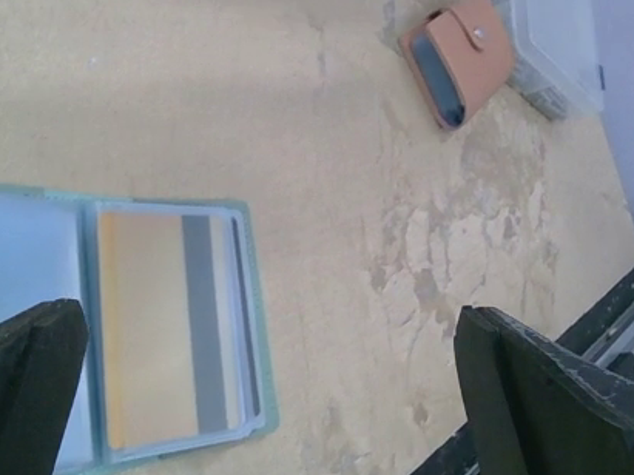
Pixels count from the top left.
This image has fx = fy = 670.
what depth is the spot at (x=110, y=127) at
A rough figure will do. Somewhere near 27 centimetres.
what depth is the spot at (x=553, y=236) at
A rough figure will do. Close to 56 centimetres.
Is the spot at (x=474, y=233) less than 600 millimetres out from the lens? Yes
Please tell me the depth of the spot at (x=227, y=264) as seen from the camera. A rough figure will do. That's 28 centimetres.
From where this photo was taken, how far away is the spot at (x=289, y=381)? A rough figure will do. Approximately 32 centimetres.
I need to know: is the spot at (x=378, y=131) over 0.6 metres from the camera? No
